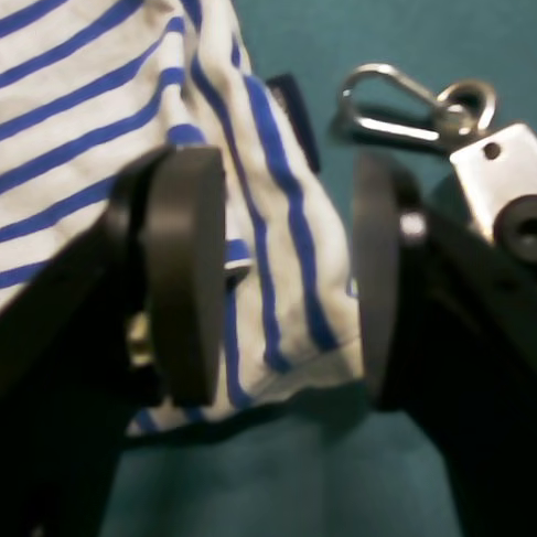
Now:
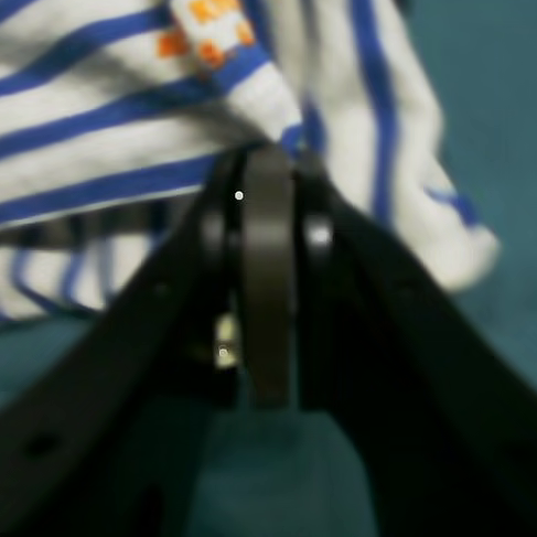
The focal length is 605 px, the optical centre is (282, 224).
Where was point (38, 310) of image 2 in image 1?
hidden
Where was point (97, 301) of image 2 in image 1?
hidden
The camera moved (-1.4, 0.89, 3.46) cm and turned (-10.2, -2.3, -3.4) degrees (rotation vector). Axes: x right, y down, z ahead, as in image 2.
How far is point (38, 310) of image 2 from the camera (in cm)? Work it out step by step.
Match in image 1: hidden, so can't triangulate
Depth ≈ 18.6 cm
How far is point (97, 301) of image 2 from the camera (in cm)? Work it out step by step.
Match in image 1: hidden, so can't triangulate
Depth ≈ 17.5 cm
